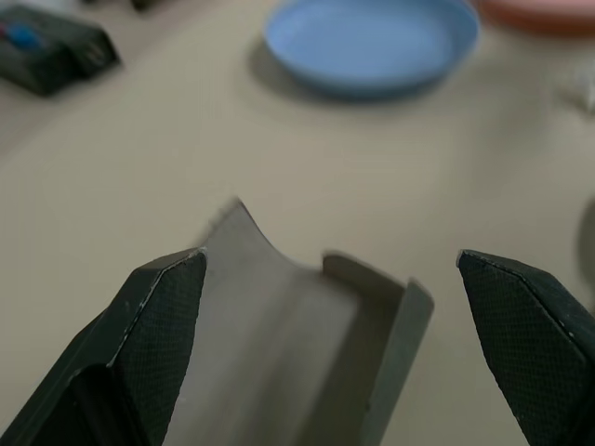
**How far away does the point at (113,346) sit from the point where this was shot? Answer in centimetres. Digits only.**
5.9

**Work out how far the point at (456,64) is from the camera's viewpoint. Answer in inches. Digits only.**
11.9

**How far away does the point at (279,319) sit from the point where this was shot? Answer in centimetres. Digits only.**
19.5

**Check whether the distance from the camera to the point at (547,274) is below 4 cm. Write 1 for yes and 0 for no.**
0

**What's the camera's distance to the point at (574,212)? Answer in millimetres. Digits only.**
218

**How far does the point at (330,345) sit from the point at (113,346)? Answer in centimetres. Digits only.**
13.8

